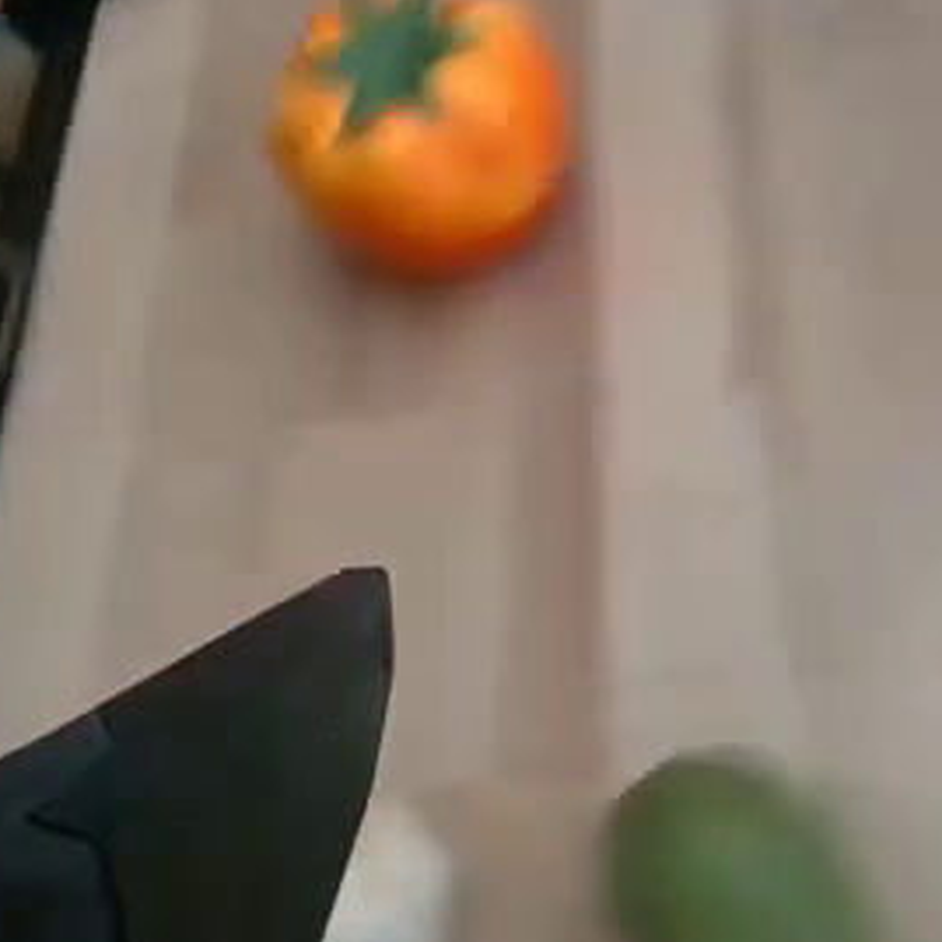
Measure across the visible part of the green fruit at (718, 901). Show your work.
True span: about 4.8 cm
Opposite edges: (614, 901), (866, 901)
Span in the image = 866 - 614 = 252 px
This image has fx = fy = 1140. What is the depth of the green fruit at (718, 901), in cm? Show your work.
Distance from the camera = focal length * true span / span in the image = 1140 * 4.8 / 252 = 21.7 cm
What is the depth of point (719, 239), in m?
0.316
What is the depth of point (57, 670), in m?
0.304
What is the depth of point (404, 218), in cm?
28.9
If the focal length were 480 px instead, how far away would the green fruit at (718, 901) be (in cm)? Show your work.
Distance from the camera = focal length * true span / span in the image = 480 * 4.8 / 252 = 9.1 cm
